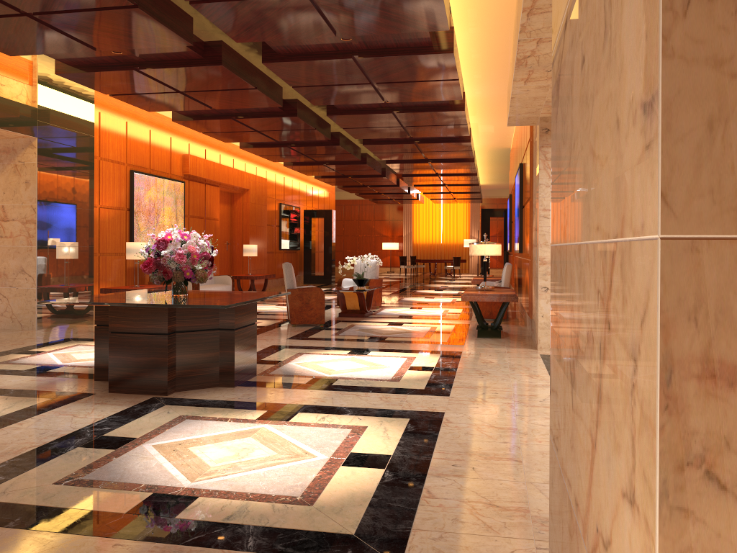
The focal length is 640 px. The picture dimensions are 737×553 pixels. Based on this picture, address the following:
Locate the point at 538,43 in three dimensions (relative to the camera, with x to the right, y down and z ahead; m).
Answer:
(1.28, -1.57, 4.81)

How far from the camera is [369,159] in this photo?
16.2m

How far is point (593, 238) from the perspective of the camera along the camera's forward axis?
46.2 inches

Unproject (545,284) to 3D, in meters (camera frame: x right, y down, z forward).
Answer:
(2.08, 0.39, 7.46)

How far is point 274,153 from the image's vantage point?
14022 millimetres

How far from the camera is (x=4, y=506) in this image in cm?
290

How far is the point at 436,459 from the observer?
357cm

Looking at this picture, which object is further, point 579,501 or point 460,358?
point 460,358

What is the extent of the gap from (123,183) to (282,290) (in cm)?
732

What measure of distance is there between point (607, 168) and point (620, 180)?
11 cm

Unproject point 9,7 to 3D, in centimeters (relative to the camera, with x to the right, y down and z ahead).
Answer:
(-315, -214, 560)

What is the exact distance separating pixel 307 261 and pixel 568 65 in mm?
20152

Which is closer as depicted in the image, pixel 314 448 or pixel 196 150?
pixel 314 448

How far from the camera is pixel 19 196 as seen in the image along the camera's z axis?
9.14 metres

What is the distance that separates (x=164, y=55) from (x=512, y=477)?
19.9 ft

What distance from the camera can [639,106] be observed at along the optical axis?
81cm

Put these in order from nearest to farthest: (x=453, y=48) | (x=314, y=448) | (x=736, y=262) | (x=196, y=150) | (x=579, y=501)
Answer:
(x=736, y=262) → (x=579, y=501) → (x=314, y=448) → (x=453, y=48) → (x=196, y=150)

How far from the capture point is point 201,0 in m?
5.48

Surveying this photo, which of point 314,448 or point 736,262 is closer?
point 736,262

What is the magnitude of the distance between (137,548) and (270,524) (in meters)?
0.54

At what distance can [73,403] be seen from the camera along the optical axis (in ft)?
15.8

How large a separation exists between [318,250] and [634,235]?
919 inches

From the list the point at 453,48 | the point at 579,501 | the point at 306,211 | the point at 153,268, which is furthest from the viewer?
the point at 306,211
